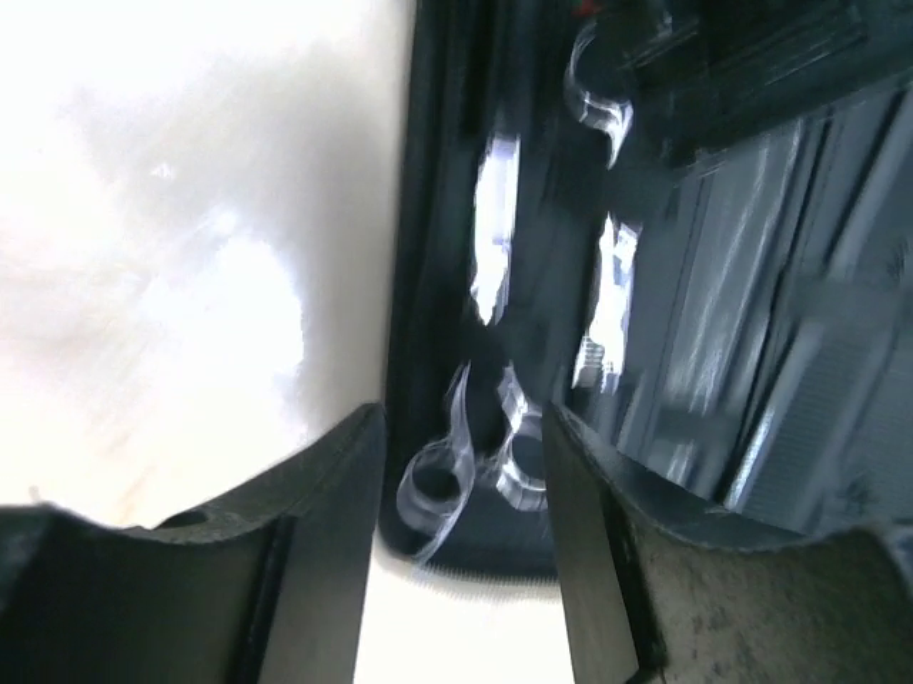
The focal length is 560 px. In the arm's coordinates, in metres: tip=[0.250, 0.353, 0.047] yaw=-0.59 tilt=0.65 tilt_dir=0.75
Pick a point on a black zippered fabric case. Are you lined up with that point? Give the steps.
Black zippered fabric case: pixel (778, 231)
Spot straight below the gripper: (449, 388)
Error right in the picture ≈ 0.103 m
Error up in the picture ≈ 0.047 m
Picture right, in the arm's axes = (cos(yaw), sin(yaw)) = (cos(-0.59), sin(-0.59)) = (0.831, -0.556)
Picture up, in the arm's axes = (-sin(yaw), cos(yaw)) = (0.556, 0.831)
Move = error right · picture right + error up · picture up = 0.103 · (0.831, -0.556) + 0.047 · (0.556, 0.831) = (0.112, -0.018) m
Target = tip + move = (0.250, 0.353) + (0.112, -0.018) = (0.362, 0.335) m
Distance to move = √(0.112² + (-0.018)²) = 0.113 m
Lined up (within 0.02 m)? 0.113 ≥ 0.02, so no
